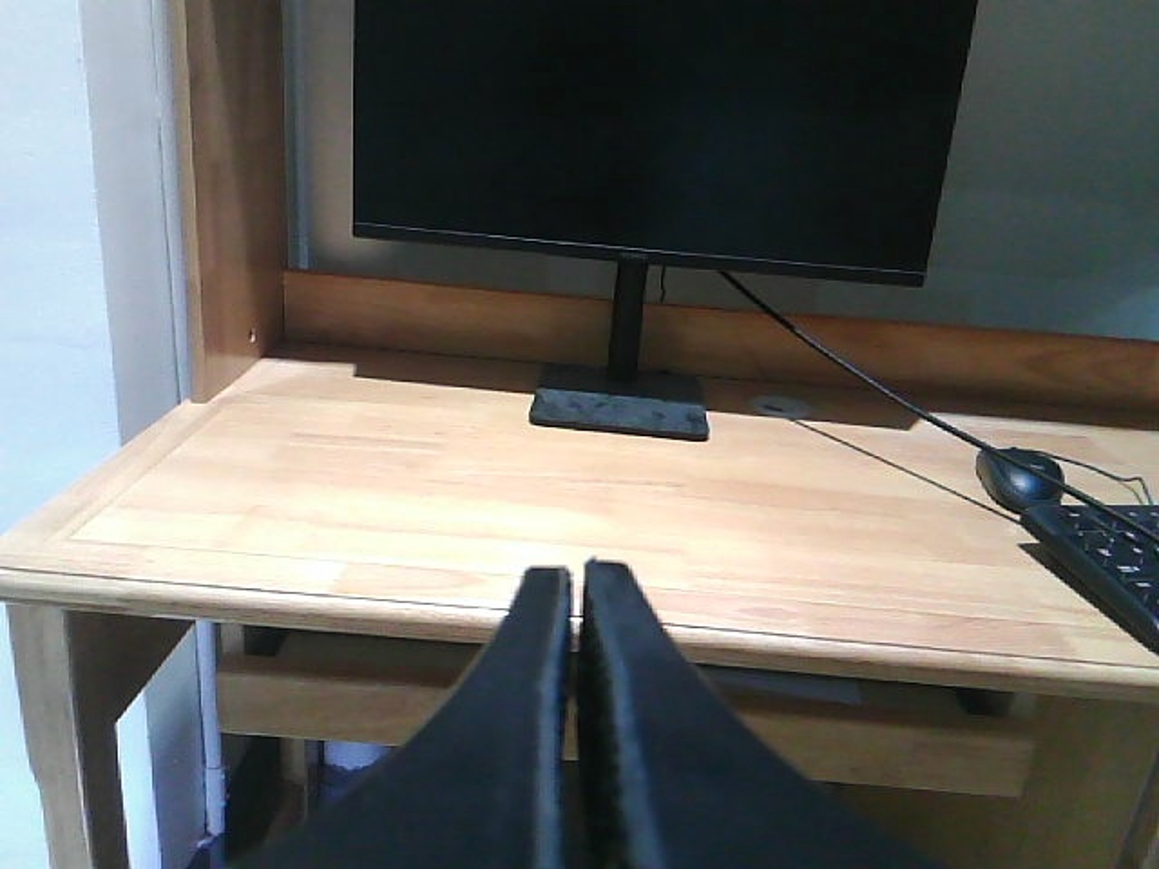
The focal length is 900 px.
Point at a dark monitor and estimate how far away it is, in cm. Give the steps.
Position in the image: (661, 127)
Edge pixels: (354, 219), (935, 219)
Span in the image = 935 − 354 = 581 px
Real span ≈ 54.5 cm
Distance from the camera = focal length × real span / span in the image = 900 × 54.5 / 581 = 84.4 cm
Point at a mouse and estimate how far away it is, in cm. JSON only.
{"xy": [1018, 475], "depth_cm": 76.8}
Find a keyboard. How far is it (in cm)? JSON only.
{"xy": [1105, 553], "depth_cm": 63.9}
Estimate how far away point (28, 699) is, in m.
0.591
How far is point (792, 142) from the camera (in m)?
0.830
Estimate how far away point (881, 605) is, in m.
0.600
